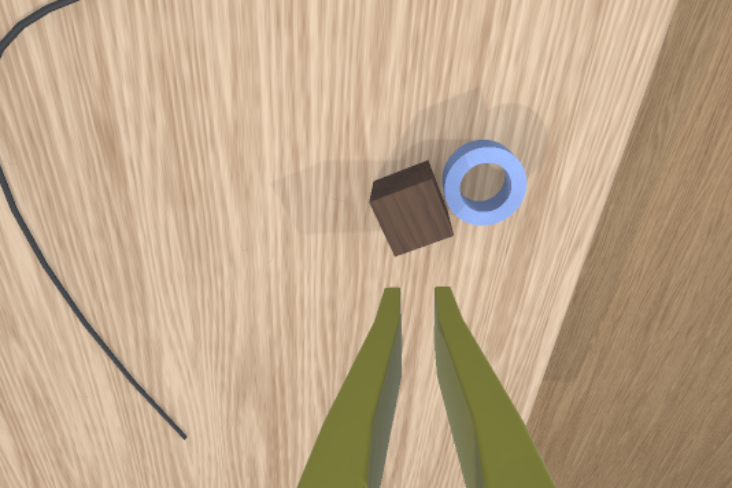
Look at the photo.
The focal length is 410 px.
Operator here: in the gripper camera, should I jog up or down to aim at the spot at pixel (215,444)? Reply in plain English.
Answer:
The gripper should go down.
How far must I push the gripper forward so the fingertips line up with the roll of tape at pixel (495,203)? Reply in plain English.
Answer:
14.3 cm more.
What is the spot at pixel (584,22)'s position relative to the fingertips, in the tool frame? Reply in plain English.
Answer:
Shift 9.8 cm right, 8.5 cm up and 15.5 cm forward.
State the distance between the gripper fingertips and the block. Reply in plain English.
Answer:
My estimate: 11.6 cm.
